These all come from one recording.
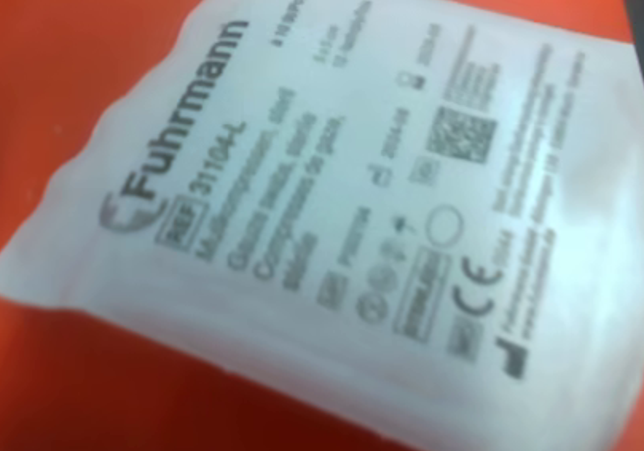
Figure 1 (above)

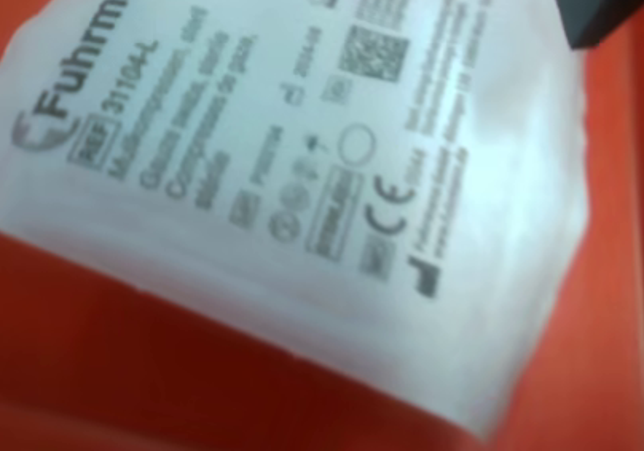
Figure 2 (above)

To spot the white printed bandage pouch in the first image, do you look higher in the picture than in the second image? No
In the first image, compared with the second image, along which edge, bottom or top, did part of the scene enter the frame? Top
